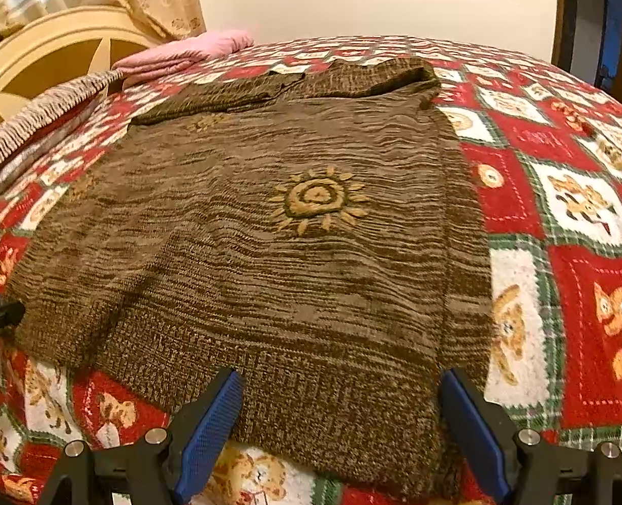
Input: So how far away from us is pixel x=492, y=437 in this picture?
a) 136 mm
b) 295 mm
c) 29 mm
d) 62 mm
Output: d
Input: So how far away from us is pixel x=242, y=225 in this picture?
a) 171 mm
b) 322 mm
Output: a
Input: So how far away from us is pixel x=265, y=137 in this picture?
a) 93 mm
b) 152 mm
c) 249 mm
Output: c
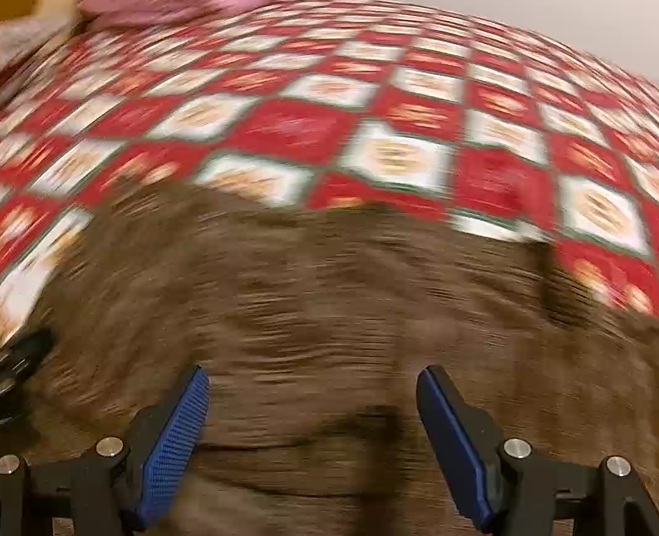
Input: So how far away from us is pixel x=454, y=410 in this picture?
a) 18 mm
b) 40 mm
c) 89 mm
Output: c
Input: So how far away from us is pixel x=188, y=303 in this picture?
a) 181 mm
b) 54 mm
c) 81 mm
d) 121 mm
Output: a
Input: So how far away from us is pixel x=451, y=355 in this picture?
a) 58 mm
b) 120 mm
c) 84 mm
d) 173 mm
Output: d
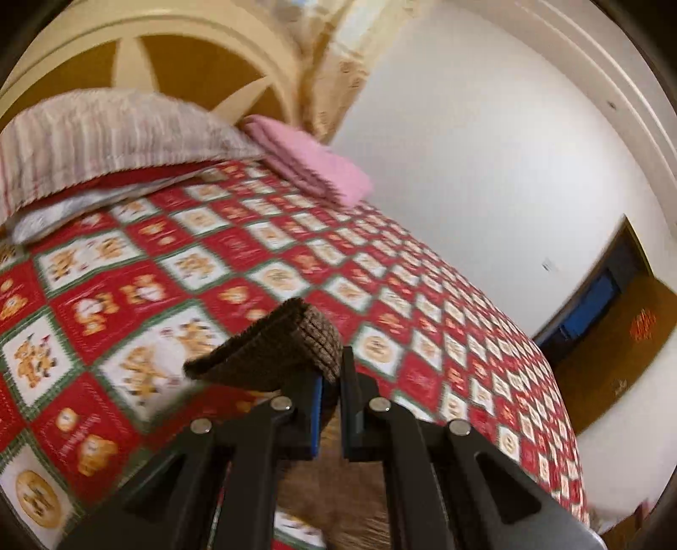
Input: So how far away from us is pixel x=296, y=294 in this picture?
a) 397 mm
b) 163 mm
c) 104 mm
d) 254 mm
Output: a
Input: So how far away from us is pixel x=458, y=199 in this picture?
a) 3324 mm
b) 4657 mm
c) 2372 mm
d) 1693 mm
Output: d
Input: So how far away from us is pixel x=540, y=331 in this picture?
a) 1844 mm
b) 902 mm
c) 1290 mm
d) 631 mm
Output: a
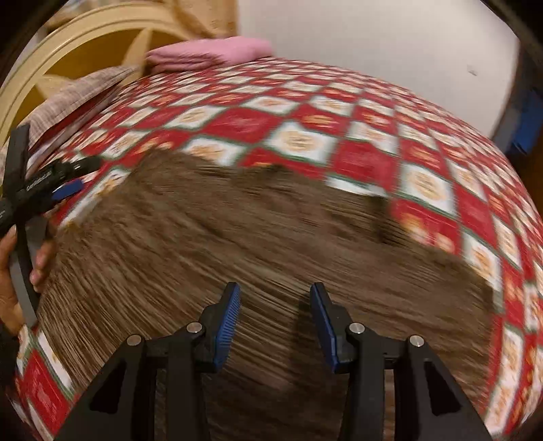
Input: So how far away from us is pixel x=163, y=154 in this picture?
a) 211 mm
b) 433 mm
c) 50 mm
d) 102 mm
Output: a
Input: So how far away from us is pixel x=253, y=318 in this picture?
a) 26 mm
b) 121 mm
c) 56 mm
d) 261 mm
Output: b
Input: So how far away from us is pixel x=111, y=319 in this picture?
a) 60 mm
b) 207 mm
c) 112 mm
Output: c
